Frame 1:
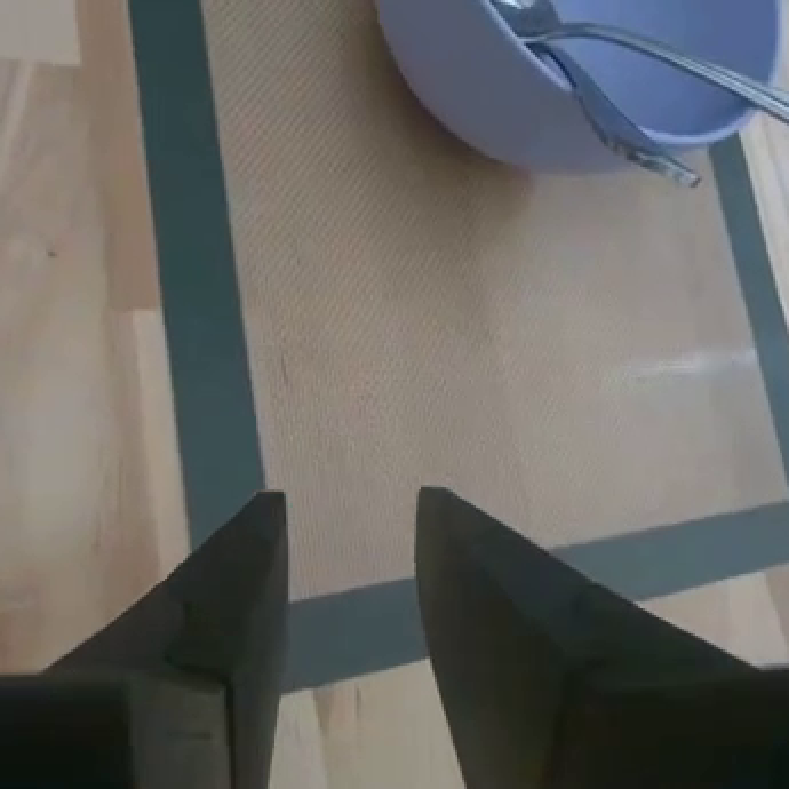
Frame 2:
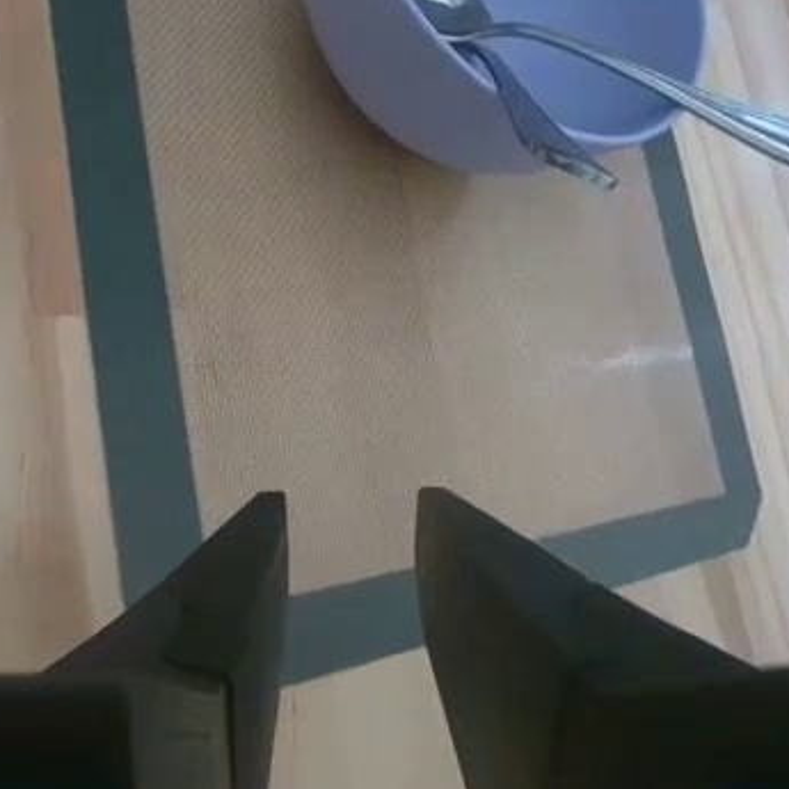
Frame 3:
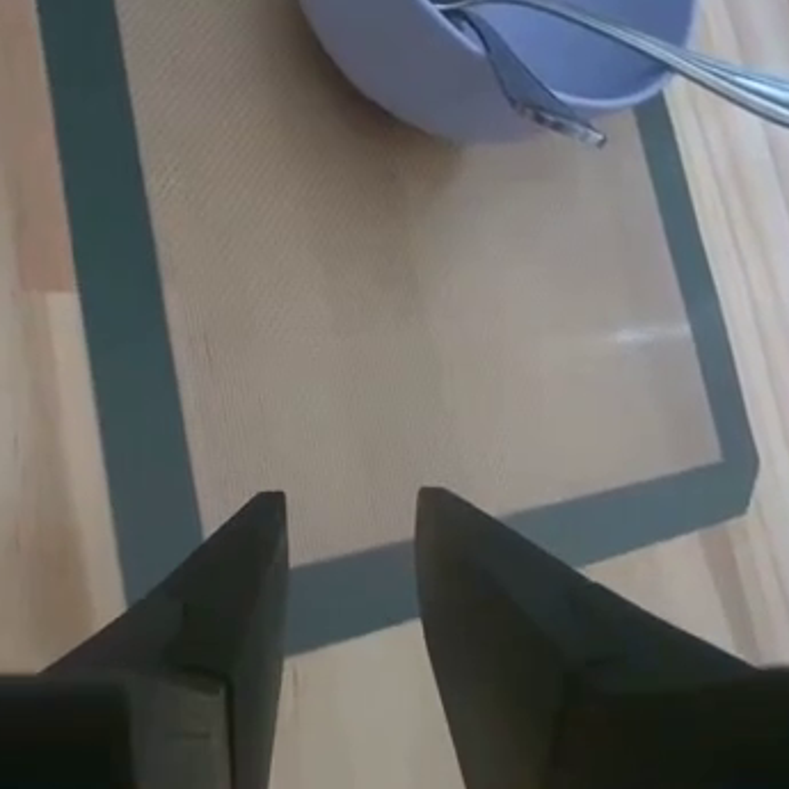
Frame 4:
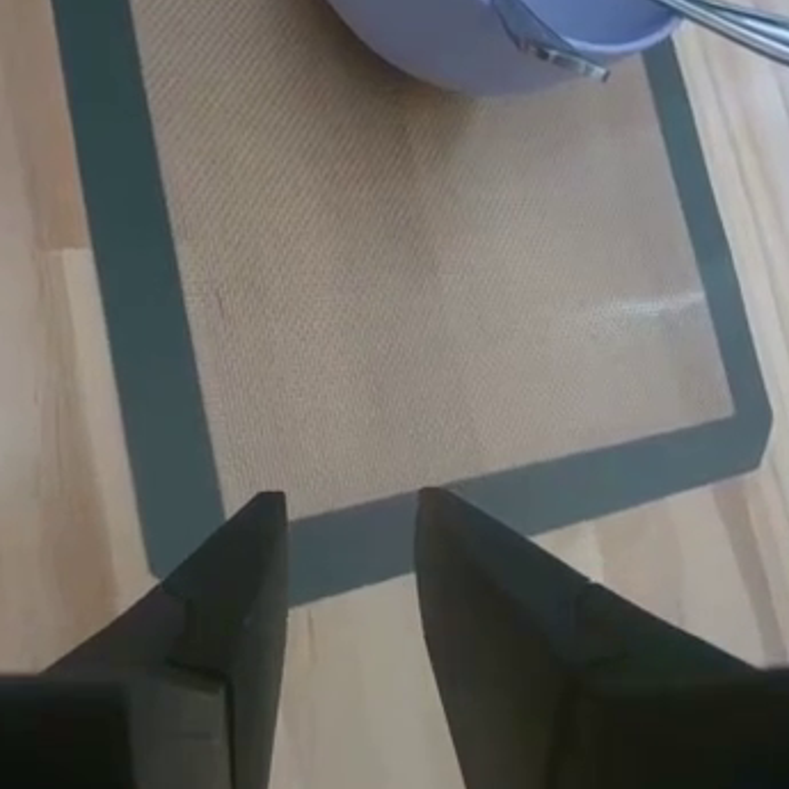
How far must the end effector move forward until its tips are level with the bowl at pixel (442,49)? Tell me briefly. Roughly 6.0 inches ahead of the tips.
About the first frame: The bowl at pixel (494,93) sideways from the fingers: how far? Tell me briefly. Estimate: 2.0 inches to the right.
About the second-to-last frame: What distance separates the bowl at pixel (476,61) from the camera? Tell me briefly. Around 7.9 inches.
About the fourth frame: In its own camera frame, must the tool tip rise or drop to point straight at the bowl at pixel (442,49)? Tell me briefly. It's up.
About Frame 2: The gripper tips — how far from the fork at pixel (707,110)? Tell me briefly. Roughly 8.0 inches.
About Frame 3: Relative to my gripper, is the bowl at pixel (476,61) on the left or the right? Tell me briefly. Right, no doubt.
